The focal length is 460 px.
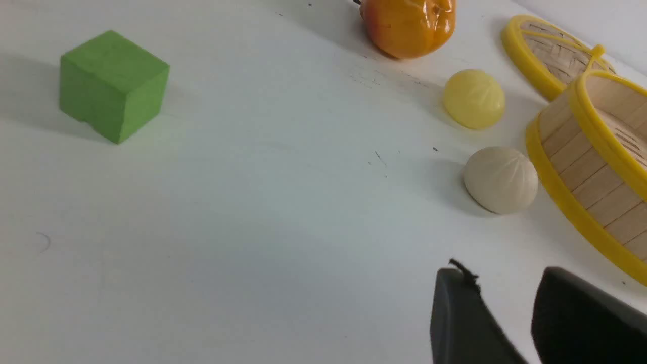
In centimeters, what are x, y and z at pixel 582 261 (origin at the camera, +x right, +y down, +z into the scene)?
(19.2, 5.5, 34.4)

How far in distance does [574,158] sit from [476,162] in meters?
0.10

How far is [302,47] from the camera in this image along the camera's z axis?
0.36m

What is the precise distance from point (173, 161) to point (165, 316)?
0.09m

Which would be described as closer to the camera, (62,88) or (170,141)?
(62,88)

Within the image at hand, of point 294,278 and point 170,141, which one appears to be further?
point 170,141

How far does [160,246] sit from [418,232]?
0.15 m

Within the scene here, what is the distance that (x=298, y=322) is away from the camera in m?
0.21

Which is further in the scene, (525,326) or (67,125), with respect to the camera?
(67,125)

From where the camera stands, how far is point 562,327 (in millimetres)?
101

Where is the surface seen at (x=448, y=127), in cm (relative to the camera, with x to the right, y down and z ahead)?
(10.3, -5.1, 38.5)

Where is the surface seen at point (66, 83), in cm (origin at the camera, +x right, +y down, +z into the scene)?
(-12.0, -4.8, 21.3)

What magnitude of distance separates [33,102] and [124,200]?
0.07 metres

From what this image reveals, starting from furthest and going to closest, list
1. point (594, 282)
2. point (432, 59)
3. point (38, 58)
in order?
point (432, 59), point (594, 282), point (38, 58)

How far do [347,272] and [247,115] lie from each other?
11.7cm

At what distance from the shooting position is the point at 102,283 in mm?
183

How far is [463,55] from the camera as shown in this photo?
19.66 inches

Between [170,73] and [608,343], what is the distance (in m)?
0.26

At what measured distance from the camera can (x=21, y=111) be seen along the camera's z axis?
216 mm

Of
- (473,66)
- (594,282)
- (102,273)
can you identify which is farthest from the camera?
(473,66)

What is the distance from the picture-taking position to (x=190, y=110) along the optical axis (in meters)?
0.27

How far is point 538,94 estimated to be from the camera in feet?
1.73

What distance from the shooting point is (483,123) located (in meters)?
0.39
